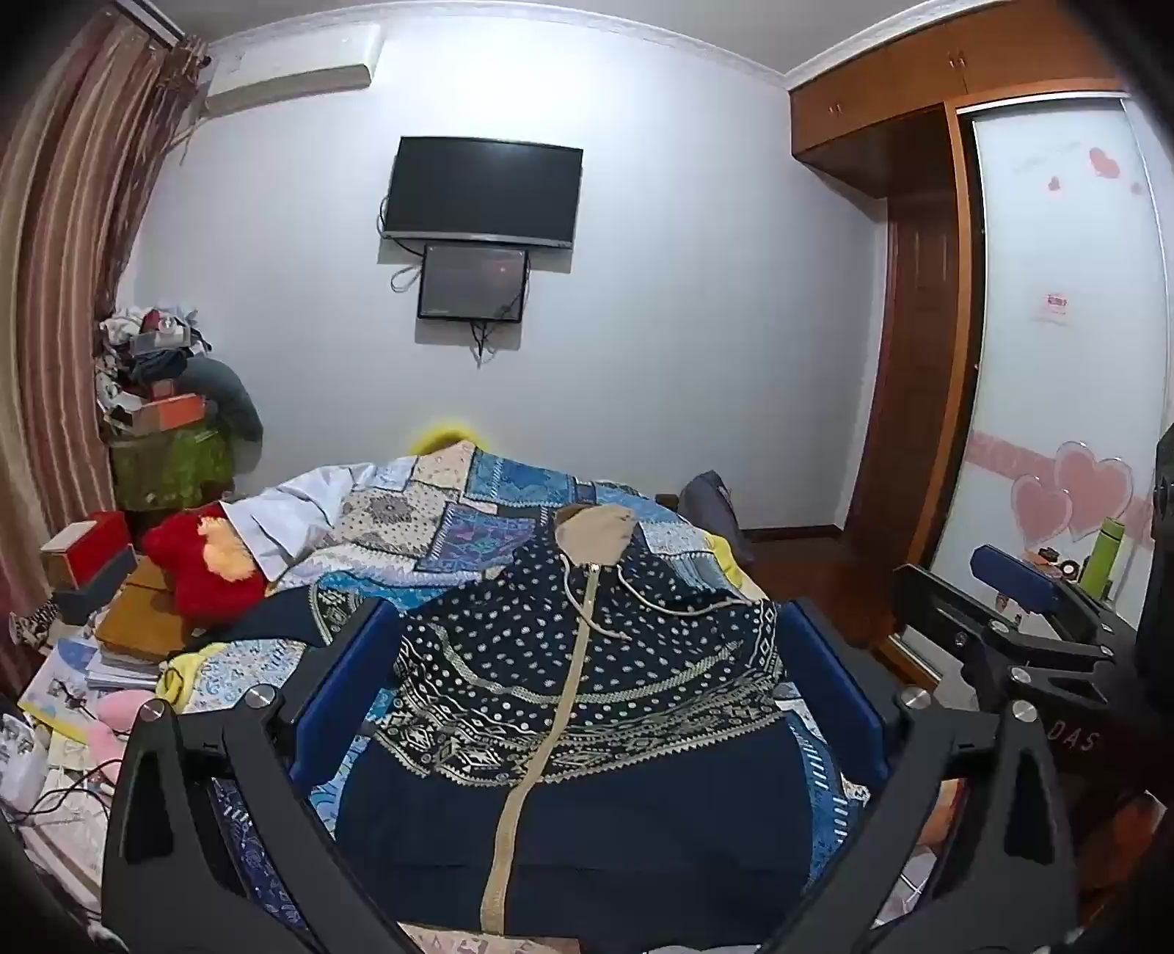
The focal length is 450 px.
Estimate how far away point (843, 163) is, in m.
1.621
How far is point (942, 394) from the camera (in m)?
1.664
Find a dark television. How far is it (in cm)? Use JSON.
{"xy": [481, 191], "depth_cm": 145.3}
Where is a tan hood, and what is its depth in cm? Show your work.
Location: (594, 530)
Endpoints: (555, 535), (632, 535)
Size in the image = 632 - 555 = 77 px
Actual size ~ 13.6 cm
Distance from the camera = focal length * actual size / size in the image = 450 * 13.6 / 77 = 79.5 cm
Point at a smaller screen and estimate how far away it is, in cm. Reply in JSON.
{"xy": [472, 282], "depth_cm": 155.4}
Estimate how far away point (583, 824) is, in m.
0.252
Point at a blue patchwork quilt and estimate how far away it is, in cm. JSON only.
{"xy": [453, 515], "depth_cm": 92.4}
